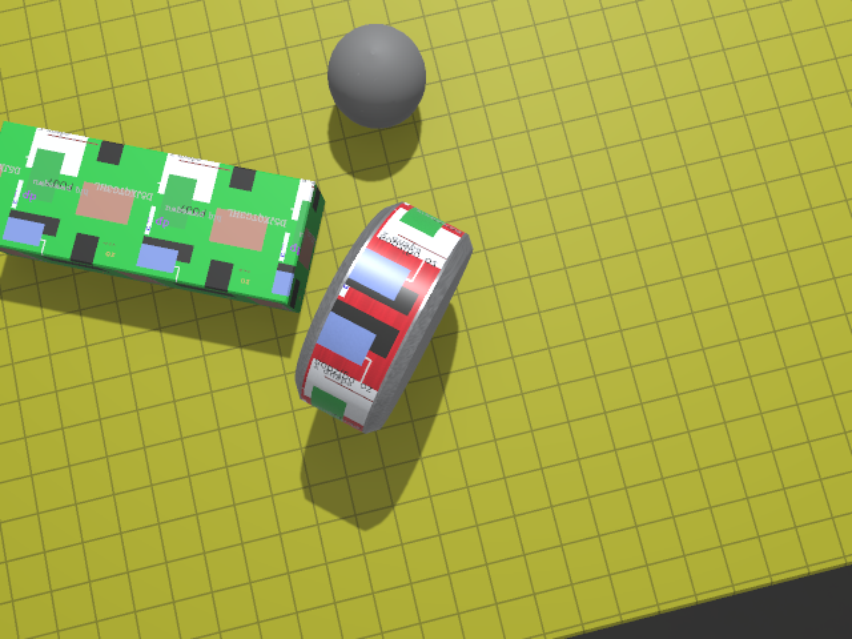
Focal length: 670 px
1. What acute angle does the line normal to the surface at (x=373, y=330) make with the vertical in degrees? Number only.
14
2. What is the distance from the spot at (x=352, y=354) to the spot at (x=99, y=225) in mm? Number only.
134
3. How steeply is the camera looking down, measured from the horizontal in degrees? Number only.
83
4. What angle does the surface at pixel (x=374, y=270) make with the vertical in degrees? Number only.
78
